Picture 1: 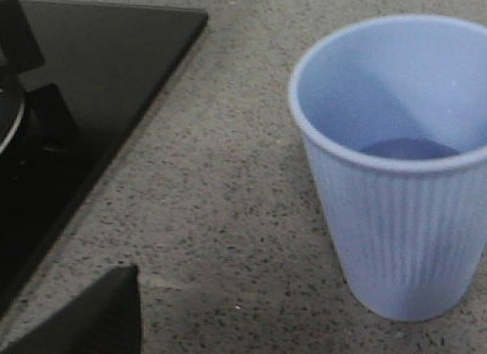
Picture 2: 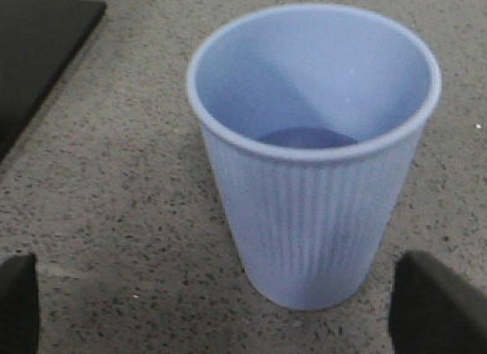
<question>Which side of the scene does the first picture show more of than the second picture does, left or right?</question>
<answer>Left.</answer>
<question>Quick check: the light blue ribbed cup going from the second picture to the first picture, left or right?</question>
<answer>Right.</answer>
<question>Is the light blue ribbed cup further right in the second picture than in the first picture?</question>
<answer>No.</answer>
